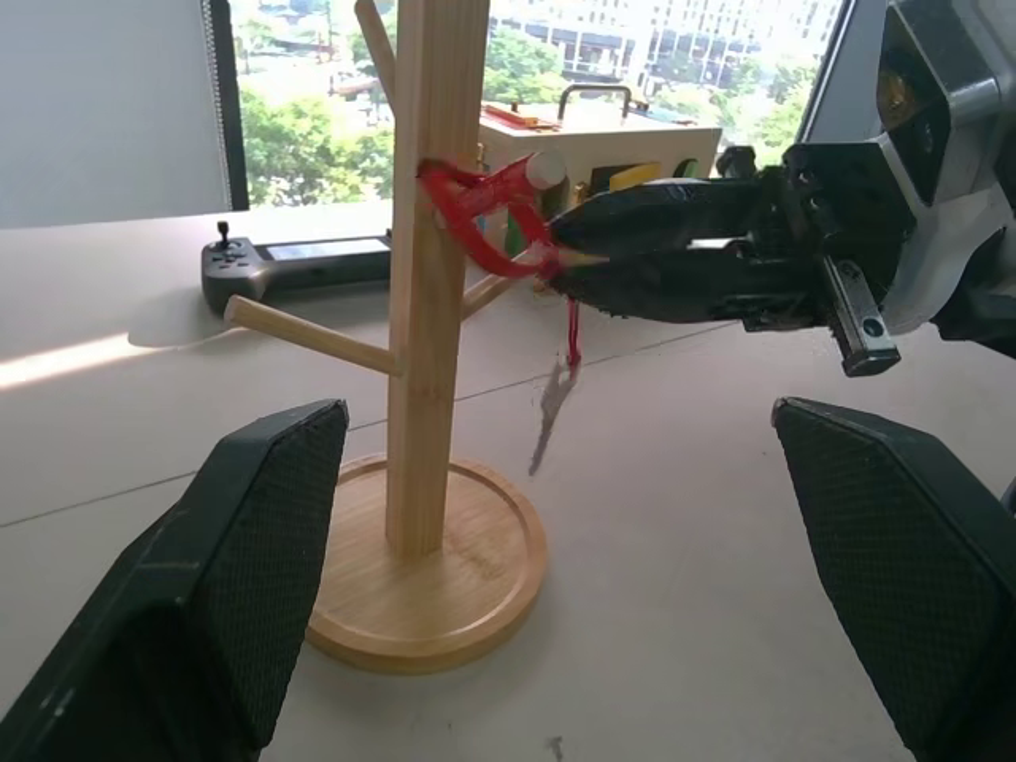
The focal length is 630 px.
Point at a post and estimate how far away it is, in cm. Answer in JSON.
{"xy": [442, 32], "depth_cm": 17.3}
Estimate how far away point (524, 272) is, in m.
0.196
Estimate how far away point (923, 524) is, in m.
0.067
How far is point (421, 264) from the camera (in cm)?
20.4
